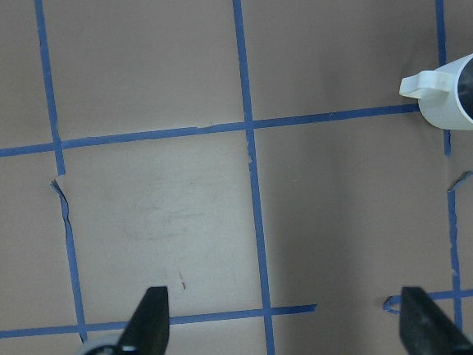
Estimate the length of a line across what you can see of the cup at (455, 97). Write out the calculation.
Real span ≈ 7.1 cm
Opposite edges: (455, 61), (455, 129)
Span in pixels = 129 − 61 = 68 px
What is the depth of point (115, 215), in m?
0.479
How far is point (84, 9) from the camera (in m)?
0.460
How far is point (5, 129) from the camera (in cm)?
47.3
